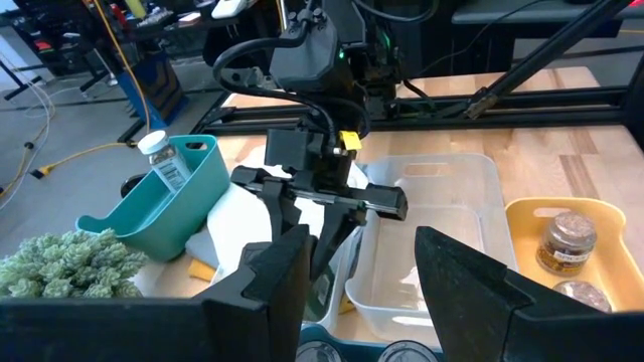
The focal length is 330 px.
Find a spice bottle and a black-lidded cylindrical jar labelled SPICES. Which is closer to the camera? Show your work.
Spice bottle: at (168, 165), depth ~ 51.2 cm
Black-lidded cylindrical jar labelled SPICES: at (569, 239), depth ~ 29.6 cm
Comparison: 29.6 < 51.2
Closer to the camera: black-lidded cylindrical jar labelled SPICES
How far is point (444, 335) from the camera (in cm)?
8.5
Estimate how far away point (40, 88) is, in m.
4.358
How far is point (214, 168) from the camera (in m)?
0.493
